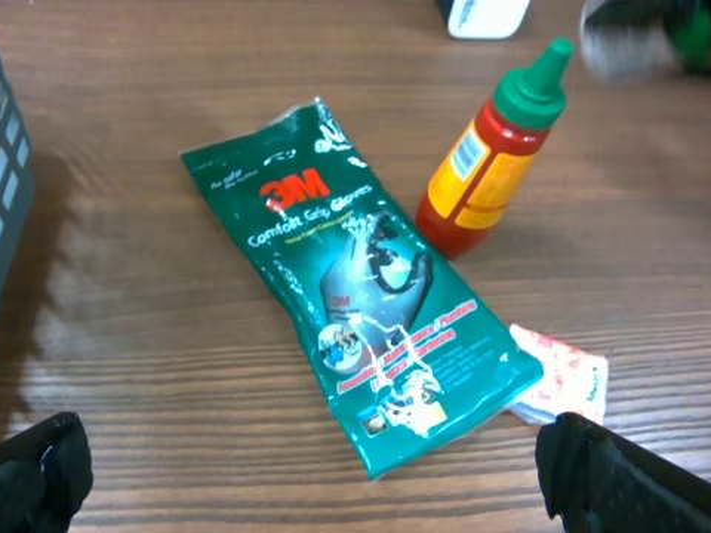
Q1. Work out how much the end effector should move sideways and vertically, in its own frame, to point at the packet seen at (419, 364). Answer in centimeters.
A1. Right by 6.5cm, then down by 12.6cm.

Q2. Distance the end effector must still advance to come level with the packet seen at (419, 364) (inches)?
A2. About 7.4in.

